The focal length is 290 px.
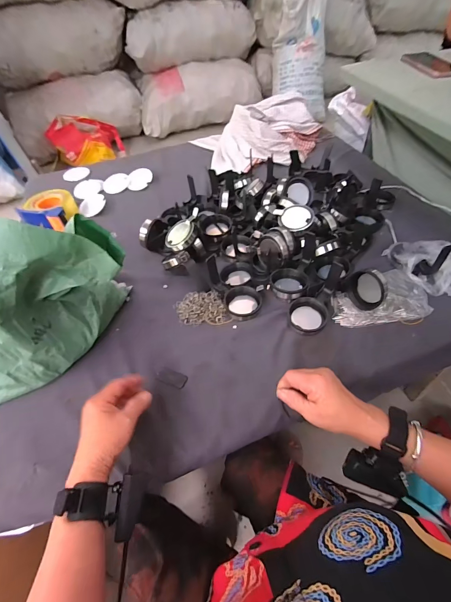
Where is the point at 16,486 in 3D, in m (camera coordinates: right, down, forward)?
(-0.286, 0.262, 0.393)

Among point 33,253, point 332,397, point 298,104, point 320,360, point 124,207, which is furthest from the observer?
point 298,104

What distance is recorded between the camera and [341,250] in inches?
23.12

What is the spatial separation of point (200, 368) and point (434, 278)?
480 mm

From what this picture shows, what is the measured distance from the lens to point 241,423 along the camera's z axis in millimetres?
417

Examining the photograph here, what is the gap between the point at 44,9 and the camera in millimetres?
1895

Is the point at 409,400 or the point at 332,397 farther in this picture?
the point at 409,400

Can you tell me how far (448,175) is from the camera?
0.703 m

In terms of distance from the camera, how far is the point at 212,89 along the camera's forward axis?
2.126m

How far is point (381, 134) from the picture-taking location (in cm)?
85.4

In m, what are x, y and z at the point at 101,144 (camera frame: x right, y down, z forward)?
(-0.756, -0.937, 2.026)

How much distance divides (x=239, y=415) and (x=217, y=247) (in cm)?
35.9

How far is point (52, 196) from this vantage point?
2.754 ft

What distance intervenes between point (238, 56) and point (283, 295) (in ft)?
7.267

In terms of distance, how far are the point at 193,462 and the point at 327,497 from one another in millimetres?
213

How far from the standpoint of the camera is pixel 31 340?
1.441ft

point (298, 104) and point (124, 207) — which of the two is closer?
point (124, 207)

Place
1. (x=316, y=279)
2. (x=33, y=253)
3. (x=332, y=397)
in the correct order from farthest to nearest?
1. (x=316, y=279)
2. (x=33, y=253)
3. (x=332, y=397)

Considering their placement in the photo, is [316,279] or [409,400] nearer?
[316,279]

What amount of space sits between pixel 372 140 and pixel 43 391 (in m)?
1.044

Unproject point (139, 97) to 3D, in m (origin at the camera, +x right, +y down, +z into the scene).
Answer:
(-0.560, -1.337, 2.218)

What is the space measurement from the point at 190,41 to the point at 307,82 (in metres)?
0.767

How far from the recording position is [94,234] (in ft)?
1.523
